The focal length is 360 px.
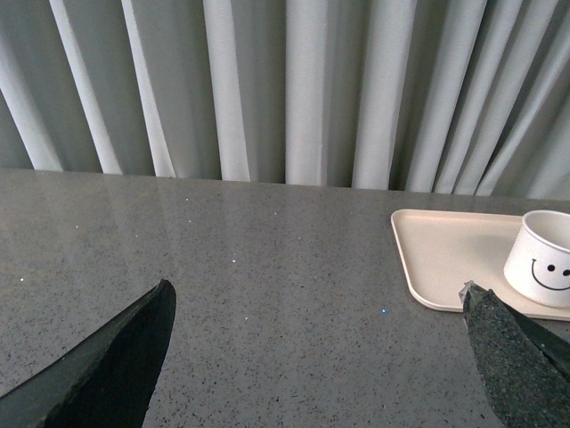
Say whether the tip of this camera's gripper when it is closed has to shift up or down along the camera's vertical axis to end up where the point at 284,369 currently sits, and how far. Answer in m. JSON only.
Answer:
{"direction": "down", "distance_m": 0.124}

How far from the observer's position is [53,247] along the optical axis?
515 mm

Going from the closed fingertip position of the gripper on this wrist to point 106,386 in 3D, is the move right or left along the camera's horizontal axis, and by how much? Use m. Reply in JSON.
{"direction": "left", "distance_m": 0.043}

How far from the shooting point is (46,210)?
0.608m

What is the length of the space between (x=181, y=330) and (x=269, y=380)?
113mm

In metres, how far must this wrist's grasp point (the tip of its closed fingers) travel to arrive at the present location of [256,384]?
0.265

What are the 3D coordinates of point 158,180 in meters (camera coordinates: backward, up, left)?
(-0.713, 0.078, 0.252)

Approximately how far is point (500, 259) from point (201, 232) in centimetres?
43.7

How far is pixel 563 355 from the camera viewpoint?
0.070 meters

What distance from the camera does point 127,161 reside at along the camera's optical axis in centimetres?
72.2

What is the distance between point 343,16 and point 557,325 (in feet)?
1.637

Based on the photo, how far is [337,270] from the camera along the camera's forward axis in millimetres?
473

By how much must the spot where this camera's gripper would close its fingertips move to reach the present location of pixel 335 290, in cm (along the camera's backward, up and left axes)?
(-33.8, -6.6, -5.4)

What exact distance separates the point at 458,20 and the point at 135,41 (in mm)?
480

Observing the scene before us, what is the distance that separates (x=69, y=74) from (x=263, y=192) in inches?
16.41

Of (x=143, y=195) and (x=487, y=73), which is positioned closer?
(x=487, y=73)

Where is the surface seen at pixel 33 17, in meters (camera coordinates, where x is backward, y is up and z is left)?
(-0.598, 0.342, 0.425)

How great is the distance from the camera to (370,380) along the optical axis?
1.096 feet

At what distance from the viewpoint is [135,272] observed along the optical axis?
0.467 m

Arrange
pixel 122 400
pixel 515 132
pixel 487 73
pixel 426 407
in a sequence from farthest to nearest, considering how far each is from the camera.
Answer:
pixel 515 132
pixel 487 73
pixel 426 407
pixel 122 400

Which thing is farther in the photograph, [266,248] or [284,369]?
[266,248]

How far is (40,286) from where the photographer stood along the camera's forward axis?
443 millimetres

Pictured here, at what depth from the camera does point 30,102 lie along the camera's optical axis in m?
0.657

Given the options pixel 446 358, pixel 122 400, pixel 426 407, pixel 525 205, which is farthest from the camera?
pixel 525 205

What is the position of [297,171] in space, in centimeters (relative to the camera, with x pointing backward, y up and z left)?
(-68.4, 9.2, -2.6)

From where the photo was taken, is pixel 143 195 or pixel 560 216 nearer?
pixel 560 216

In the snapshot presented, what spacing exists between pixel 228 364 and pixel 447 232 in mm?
395
